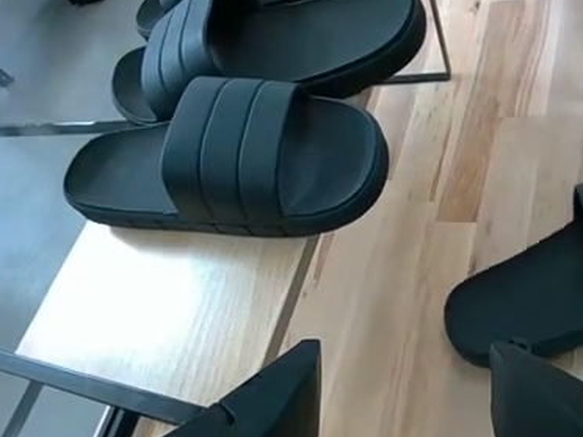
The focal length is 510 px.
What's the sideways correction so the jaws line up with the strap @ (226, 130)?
left 3.6 inches
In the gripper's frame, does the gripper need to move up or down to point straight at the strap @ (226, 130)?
up
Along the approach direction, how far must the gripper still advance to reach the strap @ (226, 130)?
8.2 inches
